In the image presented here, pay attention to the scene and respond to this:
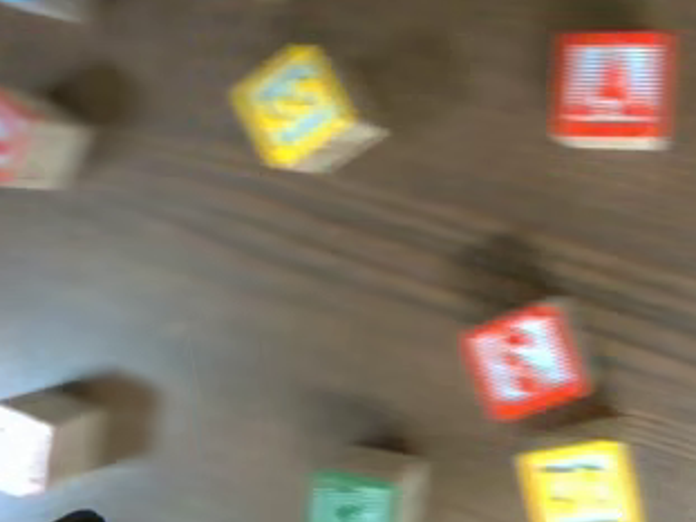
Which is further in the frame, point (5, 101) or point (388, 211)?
point (5, 101)

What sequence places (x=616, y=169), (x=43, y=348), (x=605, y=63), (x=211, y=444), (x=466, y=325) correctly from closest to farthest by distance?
(x=605, y=63), (x=616, y=169), (x=466, y=325), (x=211, y=444), (x=43, y=348)

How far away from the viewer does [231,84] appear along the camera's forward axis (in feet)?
0.95

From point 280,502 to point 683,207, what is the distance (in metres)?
0.19

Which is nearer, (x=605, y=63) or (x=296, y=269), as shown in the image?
(x=605, y=63)

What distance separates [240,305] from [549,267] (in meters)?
0.12

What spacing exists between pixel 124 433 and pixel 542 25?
0.23m

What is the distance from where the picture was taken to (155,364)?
12.29 inches

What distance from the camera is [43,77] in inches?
12.87

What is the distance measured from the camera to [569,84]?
20.9 centimetres

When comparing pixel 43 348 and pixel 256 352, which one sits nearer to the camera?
pixel 256 352

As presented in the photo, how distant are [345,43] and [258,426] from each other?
15.0cm

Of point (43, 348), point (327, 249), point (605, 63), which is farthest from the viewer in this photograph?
point (43, 348)

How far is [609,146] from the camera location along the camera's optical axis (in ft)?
0.73

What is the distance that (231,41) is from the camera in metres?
0.29

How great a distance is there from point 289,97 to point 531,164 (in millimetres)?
84

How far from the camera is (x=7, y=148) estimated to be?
296 millimetres

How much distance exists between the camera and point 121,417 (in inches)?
12.62

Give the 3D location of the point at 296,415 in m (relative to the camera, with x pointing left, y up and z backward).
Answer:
(0.019, -0.060, -0.287)

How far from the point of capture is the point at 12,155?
29.6 cm

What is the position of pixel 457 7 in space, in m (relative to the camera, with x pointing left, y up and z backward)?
(-0.039, 0.088, -0.254)

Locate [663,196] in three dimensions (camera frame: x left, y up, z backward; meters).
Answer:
(-0.104, 0.022, -0.227)

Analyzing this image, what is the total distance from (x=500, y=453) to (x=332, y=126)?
0.419 feet
